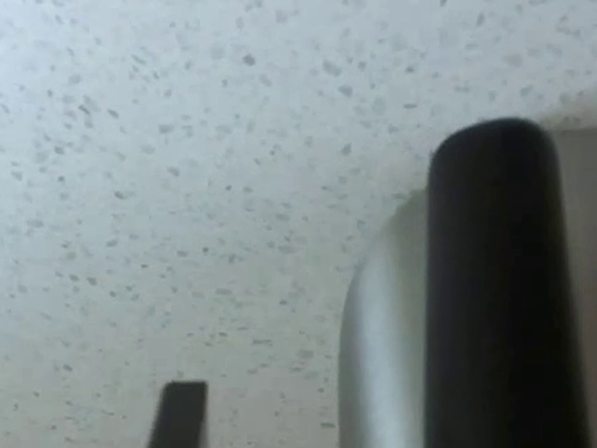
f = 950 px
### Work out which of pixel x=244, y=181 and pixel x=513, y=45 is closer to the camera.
pixel x=513, y=45

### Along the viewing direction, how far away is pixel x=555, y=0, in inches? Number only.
9.8

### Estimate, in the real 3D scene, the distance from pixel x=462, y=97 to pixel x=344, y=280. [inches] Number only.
3.2

